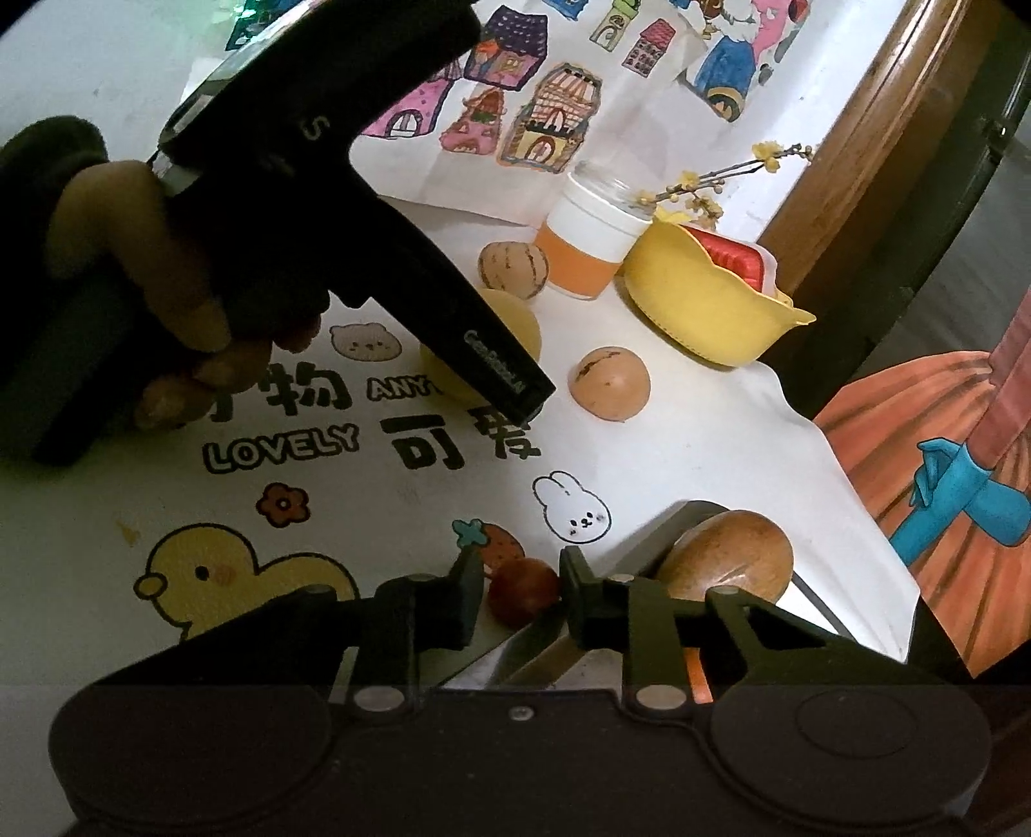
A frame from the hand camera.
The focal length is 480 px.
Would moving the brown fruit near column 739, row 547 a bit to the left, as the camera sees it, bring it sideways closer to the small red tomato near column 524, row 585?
yes
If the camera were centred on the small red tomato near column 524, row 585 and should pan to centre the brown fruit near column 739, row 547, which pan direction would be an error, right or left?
left
